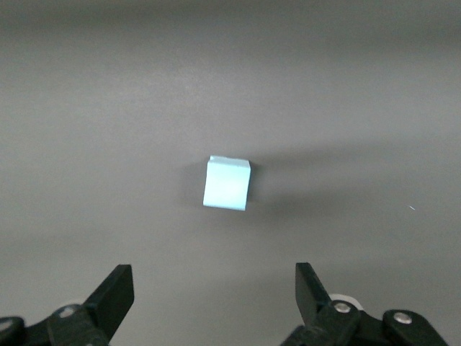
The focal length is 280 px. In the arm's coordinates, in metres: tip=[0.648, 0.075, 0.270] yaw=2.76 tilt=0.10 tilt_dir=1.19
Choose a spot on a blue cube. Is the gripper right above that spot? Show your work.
Blue cube: pixel (228, 184)
Spot straight below the gripper: (225, 194)
Gap right in the picture ≈ 0.005 m
Gap up in the picture ≈ 0.014 m
Picture right, in the arm's axes = (cos(yaw), sin(yaw)) = (cos(2.76), sin(2.76)) = (-0.928, 0.372)
Picture up, in the arm's axes = (-sin(yaw), cos(yaw)) = (-0.372, -0.928)
Move = gap right * picture right + gap up * picture up = 0.005 * (-0.928, 0.372) + 0.014 * (-0.372, -0.928) = (-0.010, -0.011) m
New position = tip + move = (0.648, 0.075) + (-0.010, -0.011) = (0.638, 0.064) m
Length of the move = sqrt((-0.010)^2 + (-0.011)^2) = 0.015 m
Lined up (within 0.02 m)? 0.015 < 0.02, so yes
